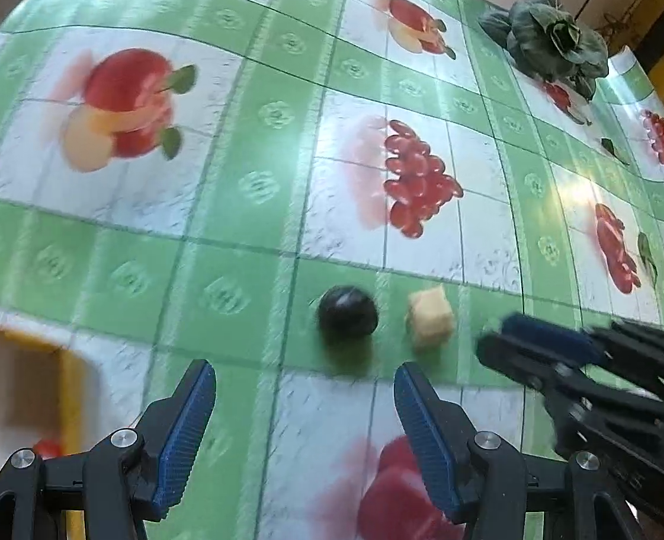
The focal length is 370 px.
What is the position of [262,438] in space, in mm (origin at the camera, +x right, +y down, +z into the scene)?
(-31, 76, 151)

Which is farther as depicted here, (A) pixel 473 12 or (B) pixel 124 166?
(A) pixel 473 12

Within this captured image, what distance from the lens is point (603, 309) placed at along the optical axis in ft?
0.749

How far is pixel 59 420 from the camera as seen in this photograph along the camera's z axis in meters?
0.127

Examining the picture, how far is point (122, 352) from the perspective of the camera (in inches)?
5.97

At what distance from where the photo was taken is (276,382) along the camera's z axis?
0.535 feet

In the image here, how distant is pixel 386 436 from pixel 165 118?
215 millimetres

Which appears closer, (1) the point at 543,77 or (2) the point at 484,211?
(2) the point at 484,211

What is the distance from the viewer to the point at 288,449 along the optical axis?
0.152 m

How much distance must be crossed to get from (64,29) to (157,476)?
0.285 m

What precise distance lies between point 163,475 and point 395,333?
5.46 inches

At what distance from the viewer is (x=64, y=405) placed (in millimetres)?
102

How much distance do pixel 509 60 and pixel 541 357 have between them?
37.0 centimetres

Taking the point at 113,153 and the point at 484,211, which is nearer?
the point at 113,153

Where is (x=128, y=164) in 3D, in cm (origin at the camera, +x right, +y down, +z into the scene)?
(-11.4, -6.1, 17.8)

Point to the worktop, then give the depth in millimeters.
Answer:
(248, 226), 191 millimeters

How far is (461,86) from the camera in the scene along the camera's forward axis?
0.949 feet

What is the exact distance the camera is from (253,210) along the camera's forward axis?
195 mm
